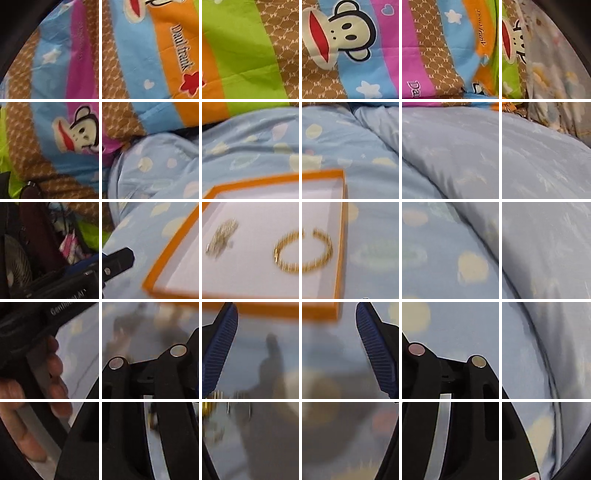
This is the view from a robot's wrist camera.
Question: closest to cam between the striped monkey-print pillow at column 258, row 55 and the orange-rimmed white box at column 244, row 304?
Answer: The orange-rimmed white box

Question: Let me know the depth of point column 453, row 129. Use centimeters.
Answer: 32.4 cm

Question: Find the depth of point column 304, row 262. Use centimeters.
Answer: 22.6 cm

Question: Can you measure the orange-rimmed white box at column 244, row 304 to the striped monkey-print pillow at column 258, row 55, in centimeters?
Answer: 54.1 cm

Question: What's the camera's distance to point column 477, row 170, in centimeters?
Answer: 22.4 cm

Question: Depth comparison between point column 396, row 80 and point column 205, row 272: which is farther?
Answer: Point column 396, row 80

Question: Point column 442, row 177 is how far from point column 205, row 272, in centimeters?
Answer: 31.6 cm

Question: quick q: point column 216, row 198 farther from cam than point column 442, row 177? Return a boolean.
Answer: True

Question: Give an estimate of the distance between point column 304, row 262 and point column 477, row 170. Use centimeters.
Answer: 26.4 cm

